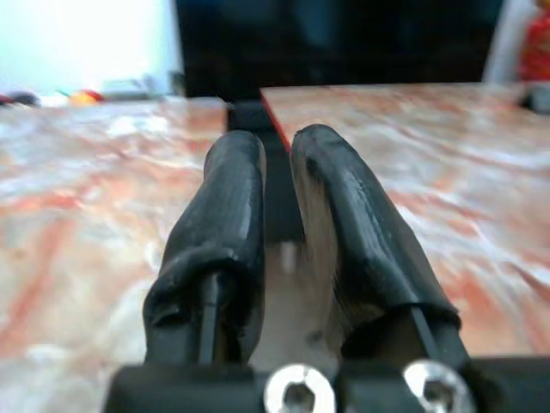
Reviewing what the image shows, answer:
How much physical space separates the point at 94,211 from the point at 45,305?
14.3 centimetres

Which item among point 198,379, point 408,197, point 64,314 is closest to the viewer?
point 198,379

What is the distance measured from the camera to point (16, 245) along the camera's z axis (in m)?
0.319

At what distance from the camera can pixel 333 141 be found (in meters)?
0.085

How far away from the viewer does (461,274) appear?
26.5 cm

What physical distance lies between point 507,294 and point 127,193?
0.389m

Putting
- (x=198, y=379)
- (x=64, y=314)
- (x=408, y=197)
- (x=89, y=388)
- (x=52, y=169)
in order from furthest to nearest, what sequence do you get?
(x=52, y=169)
(x=408, y=197)
(x=64, y=314)
(x=89, y=388)
(x=198, y=379)

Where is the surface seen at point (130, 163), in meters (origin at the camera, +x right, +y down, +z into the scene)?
(-0.206, -0.053, 0.499)

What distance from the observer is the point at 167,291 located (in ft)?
0.231

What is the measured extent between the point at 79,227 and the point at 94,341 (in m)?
0.159

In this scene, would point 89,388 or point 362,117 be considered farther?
point 362,117

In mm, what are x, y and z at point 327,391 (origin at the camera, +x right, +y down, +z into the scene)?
(9, 31, 56)

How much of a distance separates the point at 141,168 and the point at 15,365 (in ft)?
1.021

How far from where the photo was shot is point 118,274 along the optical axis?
0.924ft

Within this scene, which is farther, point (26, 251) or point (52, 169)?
point (52, 169)

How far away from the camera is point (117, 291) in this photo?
0.264 metres

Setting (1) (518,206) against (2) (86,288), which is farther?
(1) (518,206)

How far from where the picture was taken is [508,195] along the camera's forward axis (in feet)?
1.252

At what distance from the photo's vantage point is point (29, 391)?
192 mm

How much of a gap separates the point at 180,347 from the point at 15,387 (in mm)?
197

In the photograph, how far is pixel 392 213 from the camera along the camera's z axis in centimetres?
7.2

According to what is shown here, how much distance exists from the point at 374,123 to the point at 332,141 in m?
0.618

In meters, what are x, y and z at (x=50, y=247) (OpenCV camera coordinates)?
(-0.204, 0.044, 0.316)
